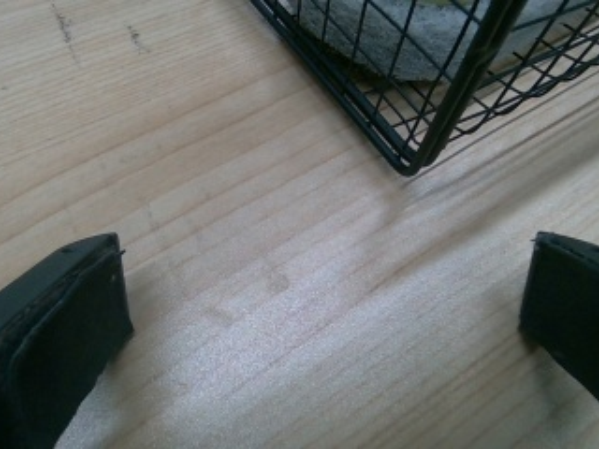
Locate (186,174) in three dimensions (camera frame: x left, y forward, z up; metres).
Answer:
(0.033, 0.117, 0.014)

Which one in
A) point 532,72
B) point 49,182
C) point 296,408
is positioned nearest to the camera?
point 296,408

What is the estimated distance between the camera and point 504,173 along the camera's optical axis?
12.2 cm

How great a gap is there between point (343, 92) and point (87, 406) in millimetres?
111

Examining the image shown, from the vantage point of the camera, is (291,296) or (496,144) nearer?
(291,296)

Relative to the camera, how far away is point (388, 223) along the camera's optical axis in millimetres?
112

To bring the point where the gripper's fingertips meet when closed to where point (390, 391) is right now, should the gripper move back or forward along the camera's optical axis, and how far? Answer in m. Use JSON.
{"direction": "back", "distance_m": 0.021}

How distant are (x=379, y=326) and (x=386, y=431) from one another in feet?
0.075

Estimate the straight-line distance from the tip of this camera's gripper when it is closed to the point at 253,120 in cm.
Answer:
4.6

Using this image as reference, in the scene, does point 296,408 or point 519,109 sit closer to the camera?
point 296,408

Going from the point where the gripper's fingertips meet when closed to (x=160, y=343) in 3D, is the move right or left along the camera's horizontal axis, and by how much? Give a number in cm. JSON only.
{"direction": "left", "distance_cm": 3.8}

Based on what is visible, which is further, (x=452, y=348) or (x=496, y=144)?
(x=496, y=144)

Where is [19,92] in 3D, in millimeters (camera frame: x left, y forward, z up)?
(91, 127, 43)

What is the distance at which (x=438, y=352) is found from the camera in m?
0.098

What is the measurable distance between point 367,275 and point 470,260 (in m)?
0.028

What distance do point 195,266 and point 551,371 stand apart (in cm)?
8.9

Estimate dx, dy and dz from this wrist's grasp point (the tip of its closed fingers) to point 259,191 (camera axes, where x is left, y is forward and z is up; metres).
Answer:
(0.016, 0.001, 0.017)

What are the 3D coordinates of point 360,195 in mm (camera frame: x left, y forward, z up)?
(-17, 116, 8)

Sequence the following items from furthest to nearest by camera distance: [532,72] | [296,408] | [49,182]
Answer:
[532,72], [49,182], [296,408]

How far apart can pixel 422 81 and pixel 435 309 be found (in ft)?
0.249

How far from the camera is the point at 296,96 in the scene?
13.2 cm

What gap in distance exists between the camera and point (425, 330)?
100 millimetres

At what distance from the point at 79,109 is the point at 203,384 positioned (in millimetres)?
94

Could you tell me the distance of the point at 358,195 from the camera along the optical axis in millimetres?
116

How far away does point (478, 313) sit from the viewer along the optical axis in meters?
0.102

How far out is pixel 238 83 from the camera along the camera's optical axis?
0.134 metres

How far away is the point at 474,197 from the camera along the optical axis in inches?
4.63
